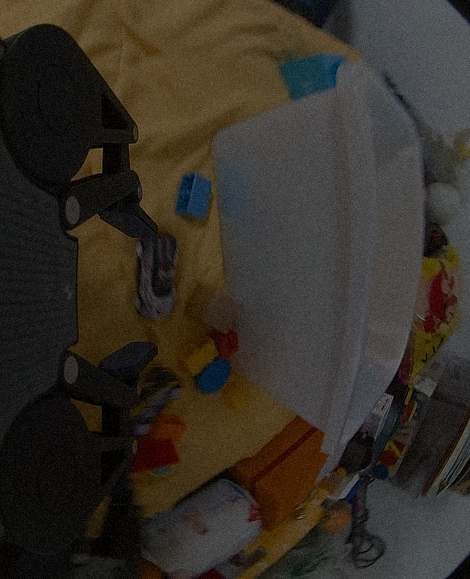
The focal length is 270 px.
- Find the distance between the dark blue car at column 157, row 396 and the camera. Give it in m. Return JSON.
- {"estimate_m": 0.177}
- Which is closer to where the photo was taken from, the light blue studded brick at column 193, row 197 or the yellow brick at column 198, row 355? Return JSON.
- {"estimate": "light blue studded brick"}
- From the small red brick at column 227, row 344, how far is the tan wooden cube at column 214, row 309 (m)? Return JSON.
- {"estimate_m": 0.045}
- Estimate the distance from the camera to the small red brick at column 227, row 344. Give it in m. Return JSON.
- {"estimate_m": 0.236}
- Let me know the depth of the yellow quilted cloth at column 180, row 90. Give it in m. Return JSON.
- {"estimate_m": 0.166}
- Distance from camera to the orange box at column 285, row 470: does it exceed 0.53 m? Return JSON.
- {"estimate": false}
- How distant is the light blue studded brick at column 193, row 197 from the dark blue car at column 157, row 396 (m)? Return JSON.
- {"estimate_m": 0.144}
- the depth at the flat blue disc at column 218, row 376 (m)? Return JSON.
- {"estimate_m": 0.247}
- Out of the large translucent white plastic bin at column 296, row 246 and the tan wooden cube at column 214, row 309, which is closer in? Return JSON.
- {"estimate": "large translucent white plastic bin"}
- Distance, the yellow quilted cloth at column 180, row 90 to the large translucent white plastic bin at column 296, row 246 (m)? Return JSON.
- {"estimate_m": 0.147}
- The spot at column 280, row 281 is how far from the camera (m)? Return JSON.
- {"estimate_m": 0.181}
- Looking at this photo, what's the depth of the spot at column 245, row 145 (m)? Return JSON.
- {"estimate_m": 0.171}
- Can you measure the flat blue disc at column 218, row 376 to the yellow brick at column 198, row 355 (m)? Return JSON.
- {"estimate_m": 0.042}
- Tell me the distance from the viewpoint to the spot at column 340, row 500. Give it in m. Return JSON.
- {"estimate_m": 0.322}
